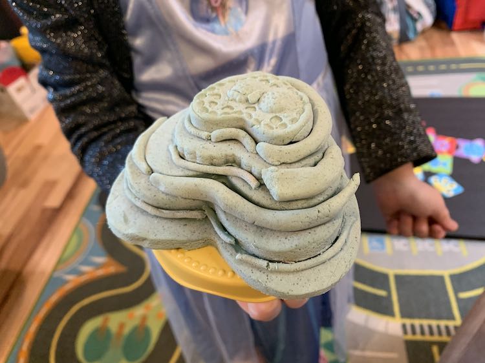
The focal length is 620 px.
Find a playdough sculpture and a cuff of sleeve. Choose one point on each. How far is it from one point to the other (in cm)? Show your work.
Playdough sculpture: pixel (246, 186), depth: about 41.2 cm
Cuff of sleeve: pixel (394, 157), depth: about 57.7 cm
Difference in the image plane: about 14.1 cm
Depth difference = 57.7 - 41.2 = 16.5 cm
Total distance = sqrt(difference in the image plane^2 + depth difference^2) = sqrt(14.1^2 + 16.5^2) = 21.7 cm
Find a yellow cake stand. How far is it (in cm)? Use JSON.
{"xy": [207, 273], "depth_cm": 44.4}
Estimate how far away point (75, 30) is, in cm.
53.7
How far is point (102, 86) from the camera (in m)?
0.551
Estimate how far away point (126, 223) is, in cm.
44.5
